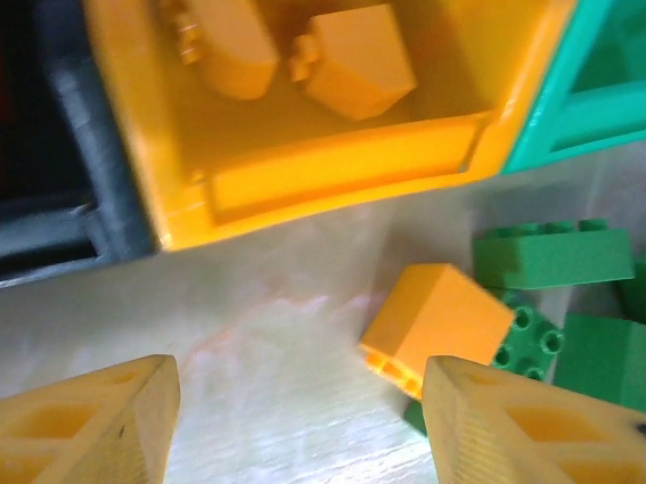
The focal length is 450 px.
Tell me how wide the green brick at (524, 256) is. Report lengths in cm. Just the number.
2.5

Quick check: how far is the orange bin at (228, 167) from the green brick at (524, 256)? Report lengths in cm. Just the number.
11.2

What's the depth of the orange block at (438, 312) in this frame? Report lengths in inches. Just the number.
5.9

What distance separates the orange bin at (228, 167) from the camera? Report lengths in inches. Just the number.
4.9

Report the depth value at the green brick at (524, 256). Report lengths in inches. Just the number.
6.3

